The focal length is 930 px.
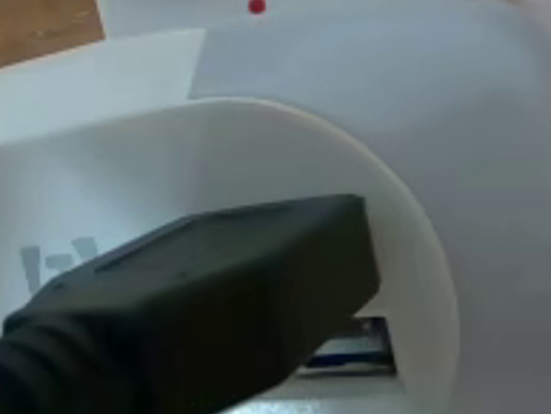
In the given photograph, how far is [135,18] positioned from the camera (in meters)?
0.111

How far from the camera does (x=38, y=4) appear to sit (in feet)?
0.468

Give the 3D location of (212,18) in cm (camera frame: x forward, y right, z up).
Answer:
(10.9, -0.8, 2.2)

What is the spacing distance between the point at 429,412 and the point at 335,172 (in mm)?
21

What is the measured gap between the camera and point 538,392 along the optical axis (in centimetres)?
8.0

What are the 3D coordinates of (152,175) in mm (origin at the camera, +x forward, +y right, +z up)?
(80, -11, 3)

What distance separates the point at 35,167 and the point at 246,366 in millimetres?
39

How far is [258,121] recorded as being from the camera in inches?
3.02

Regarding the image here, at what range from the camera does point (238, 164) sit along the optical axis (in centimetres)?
7.8

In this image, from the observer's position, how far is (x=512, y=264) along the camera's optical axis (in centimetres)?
7.8

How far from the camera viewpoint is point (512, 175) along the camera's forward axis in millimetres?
78

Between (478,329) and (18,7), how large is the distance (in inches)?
3.80

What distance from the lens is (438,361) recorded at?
0.078 m

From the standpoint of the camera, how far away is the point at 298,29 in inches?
3.21

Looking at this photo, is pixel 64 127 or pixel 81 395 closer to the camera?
pixel 81 395

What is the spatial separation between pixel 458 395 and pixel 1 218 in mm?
44

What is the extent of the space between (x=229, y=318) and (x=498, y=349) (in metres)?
0.032

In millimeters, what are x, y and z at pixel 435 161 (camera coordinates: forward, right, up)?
(76, 12, 4)

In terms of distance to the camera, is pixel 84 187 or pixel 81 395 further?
pixel 84 187
